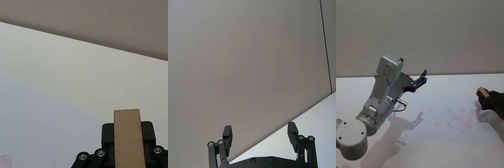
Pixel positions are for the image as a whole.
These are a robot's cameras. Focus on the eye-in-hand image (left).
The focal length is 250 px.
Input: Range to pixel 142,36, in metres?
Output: 0.355 metres.
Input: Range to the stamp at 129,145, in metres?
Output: 0.143 metres.
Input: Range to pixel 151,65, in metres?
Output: 0.346 metres.
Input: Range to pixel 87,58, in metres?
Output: 0.364 metres.
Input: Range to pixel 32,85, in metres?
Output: 0.337 metres.
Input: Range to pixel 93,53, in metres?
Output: 0.370 metres.
